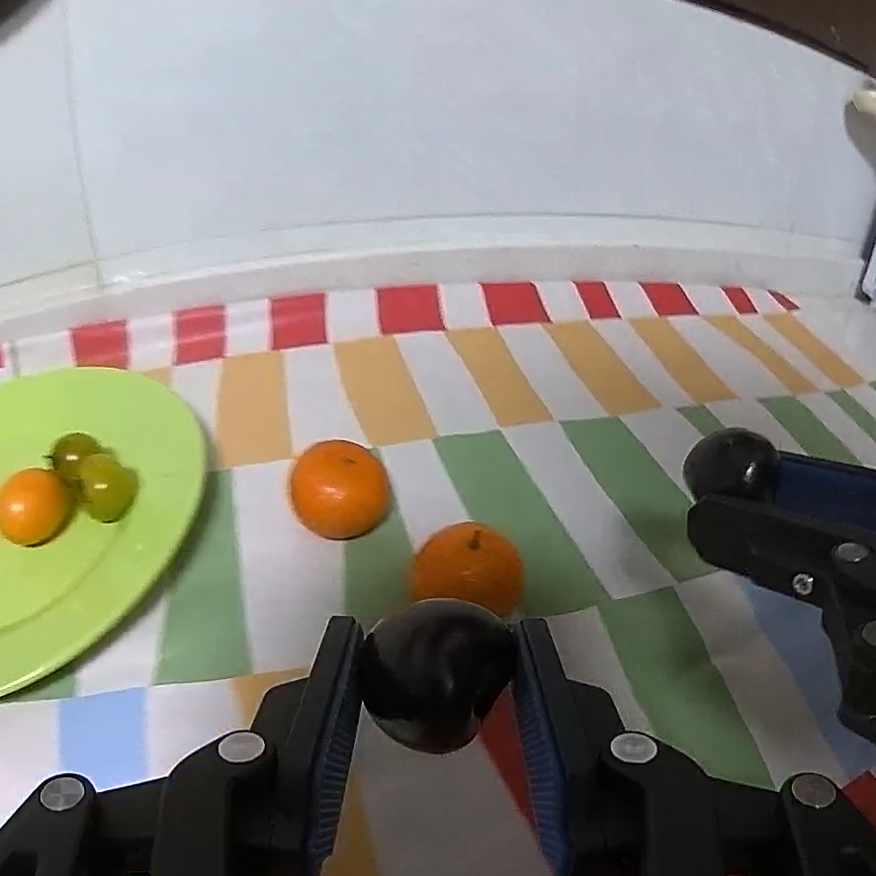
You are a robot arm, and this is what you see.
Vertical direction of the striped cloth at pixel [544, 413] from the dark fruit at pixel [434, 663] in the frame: up
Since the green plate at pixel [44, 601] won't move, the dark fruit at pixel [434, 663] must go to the left in the image to meet it.
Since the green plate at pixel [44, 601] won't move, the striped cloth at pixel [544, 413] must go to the left in the image to meet it.
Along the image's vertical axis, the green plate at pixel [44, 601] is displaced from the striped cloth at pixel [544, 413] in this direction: down.
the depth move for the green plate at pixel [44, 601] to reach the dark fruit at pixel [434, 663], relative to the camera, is closer
